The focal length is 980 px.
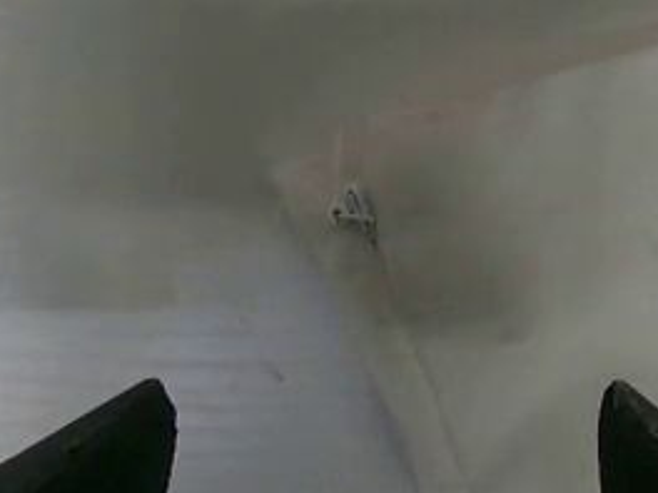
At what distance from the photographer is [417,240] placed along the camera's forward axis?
17.2cm

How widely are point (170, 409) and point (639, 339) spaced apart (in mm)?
92

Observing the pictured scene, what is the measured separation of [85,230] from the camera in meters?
0.16

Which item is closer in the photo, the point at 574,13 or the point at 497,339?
the point at 574,13

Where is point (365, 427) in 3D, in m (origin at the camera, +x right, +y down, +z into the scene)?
(0.007, 0.034, 0.184)

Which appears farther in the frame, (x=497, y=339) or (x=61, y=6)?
(x=497, y=339)

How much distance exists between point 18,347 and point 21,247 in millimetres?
18

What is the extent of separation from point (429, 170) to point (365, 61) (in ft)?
0.07

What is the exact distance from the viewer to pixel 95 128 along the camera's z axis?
157 mm

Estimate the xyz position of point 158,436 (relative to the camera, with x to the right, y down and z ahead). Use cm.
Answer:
(-2.4, 2.7, 14.1)

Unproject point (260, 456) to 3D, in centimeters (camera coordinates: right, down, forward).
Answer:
(-1.2, 3.9, 18.3)

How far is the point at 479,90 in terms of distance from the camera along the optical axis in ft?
0.54

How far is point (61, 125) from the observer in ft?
0.51

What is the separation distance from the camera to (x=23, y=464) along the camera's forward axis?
0.11 meters

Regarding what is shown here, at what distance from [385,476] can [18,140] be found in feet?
0.30

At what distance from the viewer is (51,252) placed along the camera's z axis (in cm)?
16.3

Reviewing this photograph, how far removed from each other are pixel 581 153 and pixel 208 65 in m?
0.07

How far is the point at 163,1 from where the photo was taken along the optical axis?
15.1cm

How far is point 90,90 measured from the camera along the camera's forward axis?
15.5cm

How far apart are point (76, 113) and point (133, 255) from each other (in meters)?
0.03
